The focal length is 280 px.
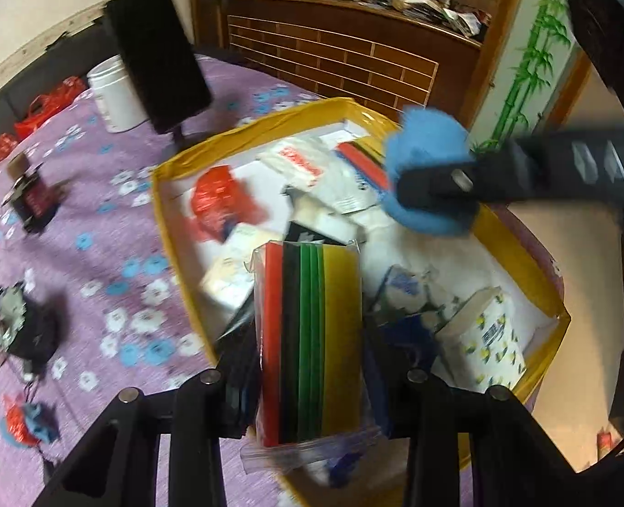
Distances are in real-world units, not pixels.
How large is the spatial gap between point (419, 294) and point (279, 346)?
109 mm

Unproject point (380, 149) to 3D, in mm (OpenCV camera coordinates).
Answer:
(69, -104, 263)

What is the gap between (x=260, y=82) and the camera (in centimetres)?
35.9

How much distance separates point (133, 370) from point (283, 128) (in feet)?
0.863

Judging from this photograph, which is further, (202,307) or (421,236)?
(421,236)

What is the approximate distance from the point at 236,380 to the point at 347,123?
29.9 cm

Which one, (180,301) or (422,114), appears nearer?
(422,114)

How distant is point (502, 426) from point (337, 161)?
0.212m

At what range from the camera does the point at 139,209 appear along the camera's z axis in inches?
9.69

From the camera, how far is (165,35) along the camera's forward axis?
18.4 centimetres

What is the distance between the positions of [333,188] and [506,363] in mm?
184

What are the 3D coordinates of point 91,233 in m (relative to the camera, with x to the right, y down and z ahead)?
(-0.229, -0.019, 0.226)

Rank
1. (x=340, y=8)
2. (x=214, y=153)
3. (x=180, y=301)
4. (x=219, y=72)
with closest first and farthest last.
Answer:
(x=180, y=301) < (x=214, y=153) < (x=219, y=72) < (x=340, y=8)

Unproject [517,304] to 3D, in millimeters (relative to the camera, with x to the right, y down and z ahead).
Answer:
(177, 45, 193)

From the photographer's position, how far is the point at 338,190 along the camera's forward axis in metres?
0.220

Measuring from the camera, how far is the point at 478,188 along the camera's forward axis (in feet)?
0.265

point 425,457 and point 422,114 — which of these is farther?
point 422,114

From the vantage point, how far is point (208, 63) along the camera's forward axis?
0.410 m

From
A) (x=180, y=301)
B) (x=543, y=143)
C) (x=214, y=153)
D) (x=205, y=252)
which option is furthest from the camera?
(x=214, y=153)

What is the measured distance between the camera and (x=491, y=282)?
18.5 centimetres

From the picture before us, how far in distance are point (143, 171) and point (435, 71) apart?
0.803 m

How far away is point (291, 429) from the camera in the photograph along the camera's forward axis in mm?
90

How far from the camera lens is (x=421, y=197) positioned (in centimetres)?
11.1
